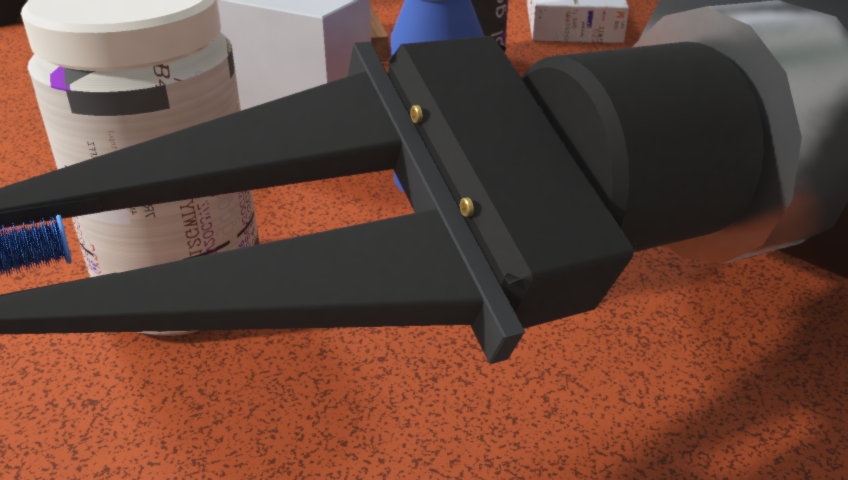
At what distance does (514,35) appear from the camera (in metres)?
0.599

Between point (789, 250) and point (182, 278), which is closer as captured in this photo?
point (182, 278)

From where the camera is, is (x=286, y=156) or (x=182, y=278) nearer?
(x=182, y=278)

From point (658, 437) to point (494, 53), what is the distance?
140mm

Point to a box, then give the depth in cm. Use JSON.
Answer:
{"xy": [578, 20], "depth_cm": 57.6}

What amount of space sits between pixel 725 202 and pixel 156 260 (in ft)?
0.632

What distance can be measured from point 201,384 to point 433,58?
0.147m

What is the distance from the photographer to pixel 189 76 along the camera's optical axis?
25.5 centimetres

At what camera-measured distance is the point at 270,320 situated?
17.9 centimetres

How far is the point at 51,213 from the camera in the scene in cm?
18.3

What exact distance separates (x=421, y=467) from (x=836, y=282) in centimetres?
20.5

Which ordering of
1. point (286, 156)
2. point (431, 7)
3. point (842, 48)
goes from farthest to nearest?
point (431, 7) > point (842, 48) > point (286, 156)

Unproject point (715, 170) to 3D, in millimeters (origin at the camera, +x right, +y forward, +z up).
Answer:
(81, 219, 19)

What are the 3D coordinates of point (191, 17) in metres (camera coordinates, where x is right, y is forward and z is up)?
(-0.075, 0.251, 0.071)

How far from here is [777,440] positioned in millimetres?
264

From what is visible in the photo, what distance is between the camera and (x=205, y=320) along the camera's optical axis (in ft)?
0.572

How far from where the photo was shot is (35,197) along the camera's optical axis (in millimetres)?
181

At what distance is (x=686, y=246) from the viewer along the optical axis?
0.869ft
